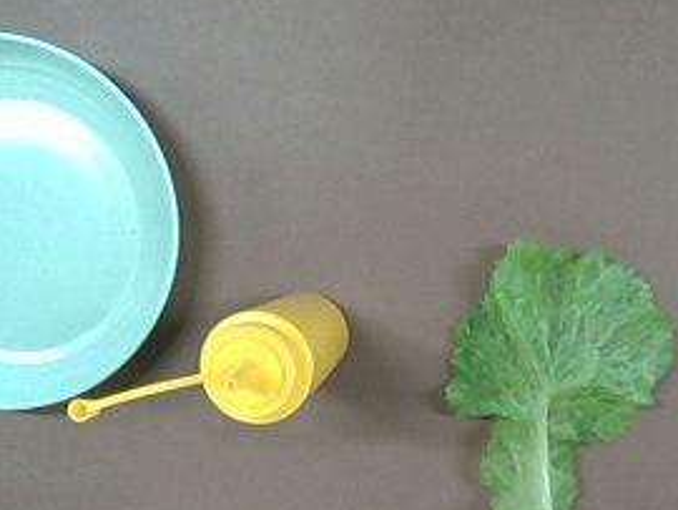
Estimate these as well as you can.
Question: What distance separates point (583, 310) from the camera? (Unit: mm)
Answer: 509 millimeters

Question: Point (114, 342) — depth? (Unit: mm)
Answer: 542 millimeters

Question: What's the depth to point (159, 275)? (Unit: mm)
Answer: 538 millimeters

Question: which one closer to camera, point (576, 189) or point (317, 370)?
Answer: Point (317, 370)

